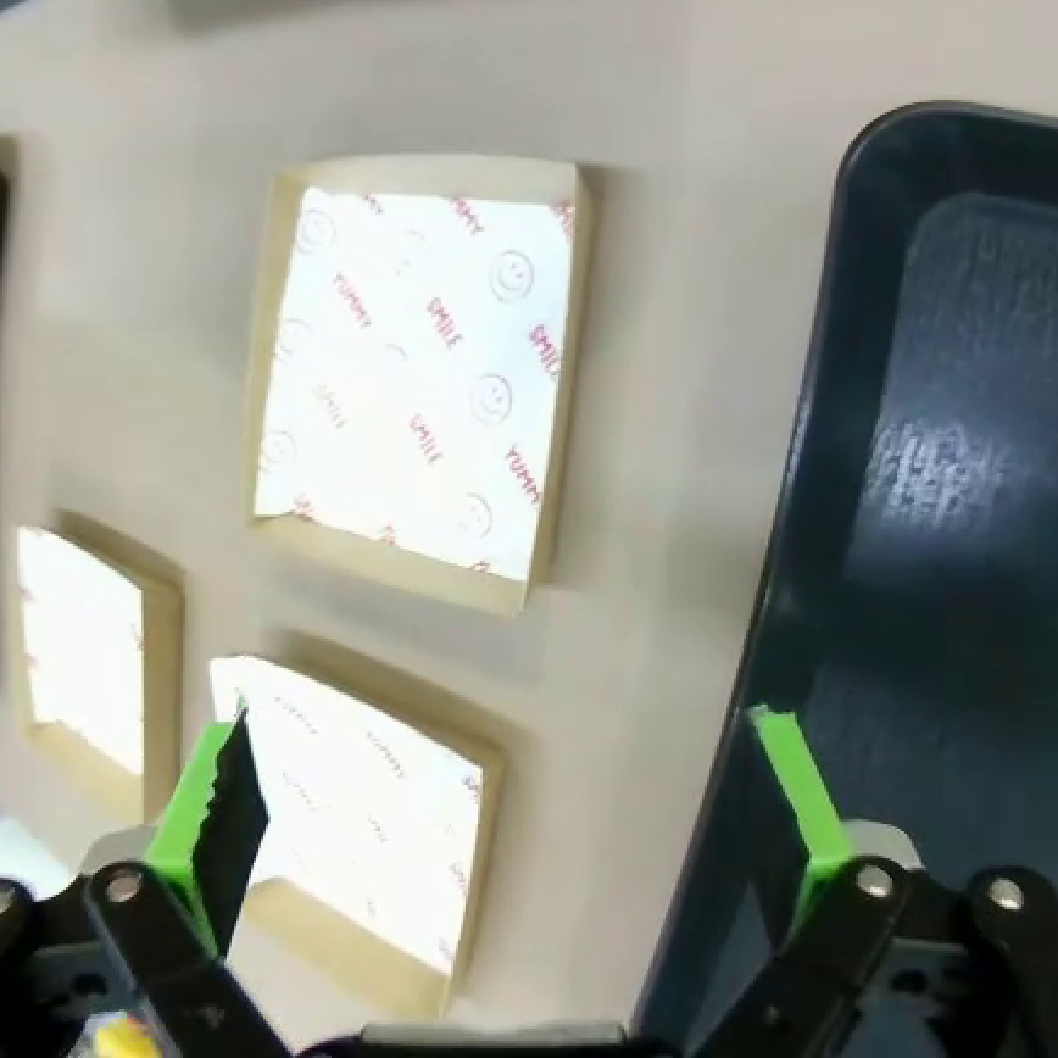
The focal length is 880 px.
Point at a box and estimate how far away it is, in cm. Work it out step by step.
Pixel: (420, 276)
Edge pixels: (389, 583), (436, 157)
Apparent size = sqrt((436 - 389)**2 + (583 - 157)**2) = 429 px
Real size ~ 16.0 cm
Distance = focal length * real size / apparent size = 880 * 16.0 / 429 = 32.8 cm
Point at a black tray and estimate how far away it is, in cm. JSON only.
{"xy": [1005, 620], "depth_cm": 22.2}
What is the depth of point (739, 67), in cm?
24.9
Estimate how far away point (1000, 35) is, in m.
0.204
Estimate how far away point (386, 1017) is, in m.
0.382
